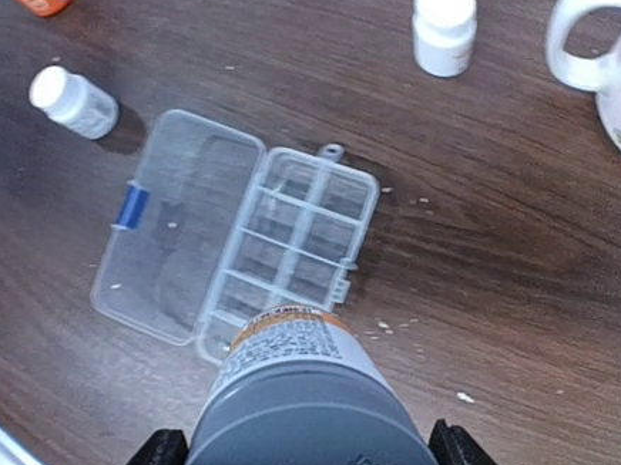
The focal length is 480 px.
<question>I'm curious how wide the lid at <230, 233> is.
A. 0.083 m
B. 0.135 m</question>
<answer>B</answer>
<question>Estimate the distance between the camera and the lid at <230, 233>.
A. 0.286 m
B. 0.073 m
C. 0.144 m
D. 0.037 m</question>
<answer>A</answer>
<question>Between the small white bottle at <77, 105> and the lid at <230, 233>, what's the distance?
A. 0.128 m
B. 0.241 m</question>
<answer>A</answer>
